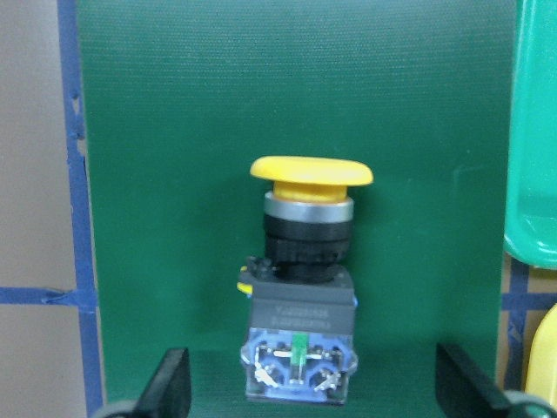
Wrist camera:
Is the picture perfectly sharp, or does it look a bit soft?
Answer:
It looks a bit soft, with fine details slightly blurred.
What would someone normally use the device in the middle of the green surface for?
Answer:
It is normally mounted on a control panel and pressed to operate or stop a machine.
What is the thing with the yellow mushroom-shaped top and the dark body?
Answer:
It is a push-button switch with its contact block attached.
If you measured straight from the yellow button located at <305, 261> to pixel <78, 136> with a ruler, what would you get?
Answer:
0.16 metres
